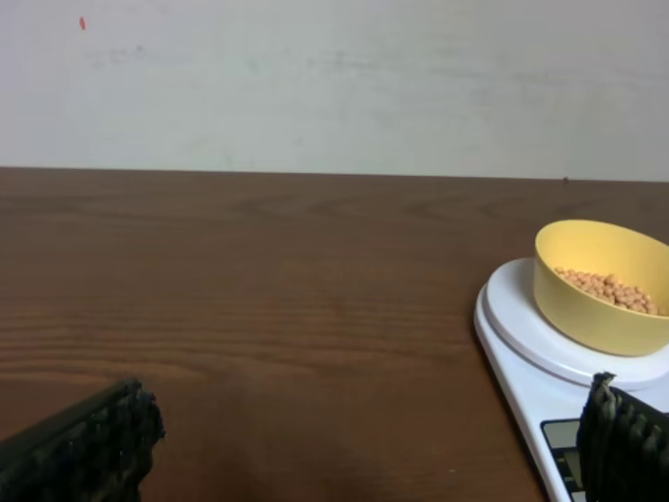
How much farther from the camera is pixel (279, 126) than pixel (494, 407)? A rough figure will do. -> around 11 in
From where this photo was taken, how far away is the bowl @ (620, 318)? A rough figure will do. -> around 10 in
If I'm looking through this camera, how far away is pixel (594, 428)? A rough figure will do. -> around 4 in
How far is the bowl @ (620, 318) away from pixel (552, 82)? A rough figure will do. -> around 17 in
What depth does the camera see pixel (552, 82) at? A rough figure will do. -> around 23 in
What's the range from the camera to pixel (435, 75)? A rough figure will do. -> around 22 in
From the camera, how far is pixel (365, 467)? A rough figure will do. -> around 10 in
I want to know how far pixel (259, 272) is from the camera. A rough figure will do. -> around 16 in
